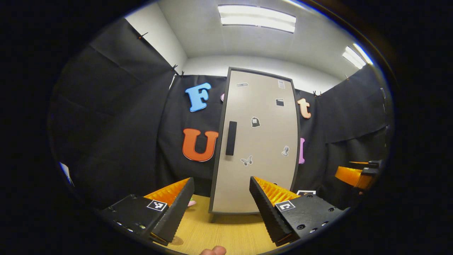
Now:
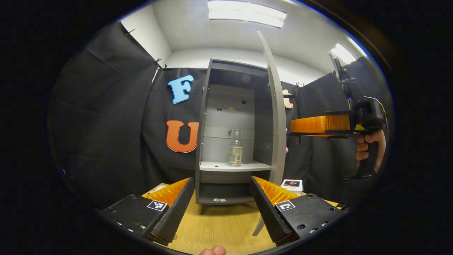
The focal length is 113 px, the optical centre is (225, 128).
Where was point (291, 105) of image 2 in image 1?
[309, 115]
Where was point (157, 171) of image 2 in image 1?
[171, 178]
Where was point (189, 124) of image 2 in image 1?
[206, 133]
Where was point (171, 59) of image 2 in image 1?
[188, 66]
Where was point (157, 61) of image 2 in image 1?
[174, 67]
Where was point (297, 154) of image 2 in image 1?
[313, 165]
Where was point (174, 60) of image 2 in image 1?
[191, 67]
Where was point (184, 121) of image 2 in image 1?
[202, 130]
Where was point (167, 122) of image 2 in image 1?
[184, 130]
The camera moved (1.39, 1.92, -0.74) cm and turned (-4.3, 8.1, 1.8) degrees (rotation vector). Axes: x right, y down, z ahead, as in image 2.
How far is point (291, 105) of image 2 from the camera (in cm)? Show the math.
Same point in image 1: (309, 115)
Lens distortion: too large to triangulate
Estimated depth ~ 105.9 cm
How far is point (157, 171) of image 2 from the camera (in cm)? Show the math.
Same point in image 1: (171, 178)
Lens distortion: too large to triangulate
Estimated depth ~ 83.4 cm
